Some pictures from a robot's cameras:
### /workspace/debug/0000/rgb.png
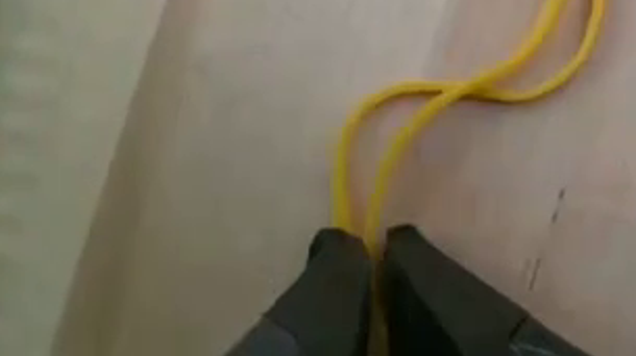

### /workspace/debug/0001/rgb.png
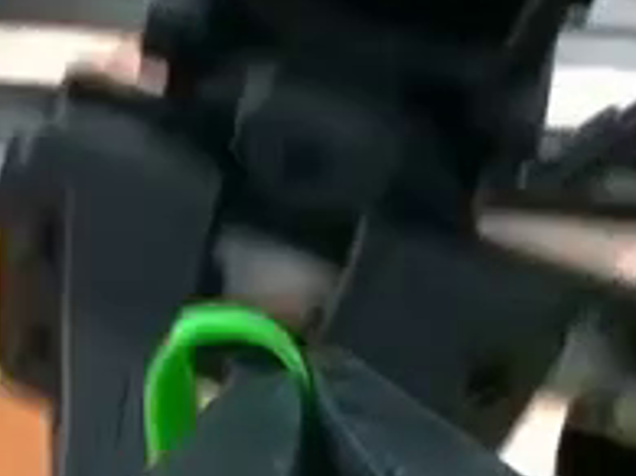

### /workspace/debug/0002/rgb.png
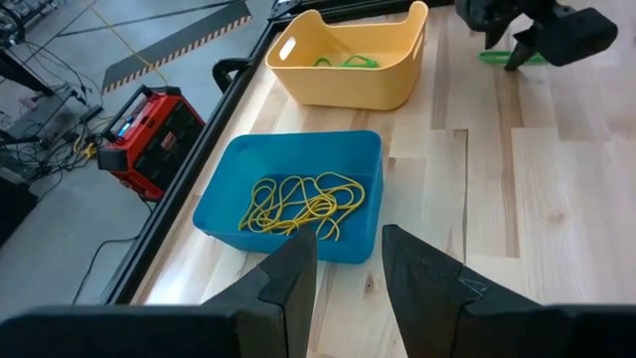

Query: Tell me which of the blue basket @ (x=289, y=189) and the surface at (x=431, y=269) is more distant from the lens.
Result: the blue basket @ (x=289, y=189)
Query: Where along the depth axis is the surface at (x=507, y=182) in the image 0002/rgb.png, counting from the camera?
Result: roughly 0.323 m
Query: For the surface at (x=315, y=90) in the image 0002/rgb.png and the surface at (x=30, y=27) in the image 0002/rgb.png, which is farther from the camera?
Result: the surface at (x=30, y=27) in the image 0002/rgb.png
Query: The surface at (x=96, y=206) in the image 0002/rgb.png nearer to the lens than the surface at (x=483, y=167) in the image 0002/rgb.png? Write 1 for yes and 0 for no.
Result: 0
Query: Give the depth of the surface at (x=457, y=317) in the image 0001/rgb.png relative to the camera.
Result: roughly 0.140 m
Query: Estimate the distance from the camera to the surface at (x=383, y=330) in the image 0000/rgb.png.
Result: roughly 0.099 m
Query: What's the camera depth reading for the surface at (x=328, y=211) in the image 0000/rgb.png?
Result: roughly 0.104 m
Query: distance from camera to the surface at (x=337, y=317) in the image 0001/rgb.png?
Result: roughly 0.141 m
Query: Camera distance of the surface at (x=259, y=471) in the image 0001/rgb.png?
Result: roughly 0.077 m
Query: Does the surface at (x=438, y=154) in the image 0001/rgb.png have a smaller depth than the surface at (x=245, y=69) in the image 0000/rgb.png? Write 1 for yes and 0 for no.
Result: 0
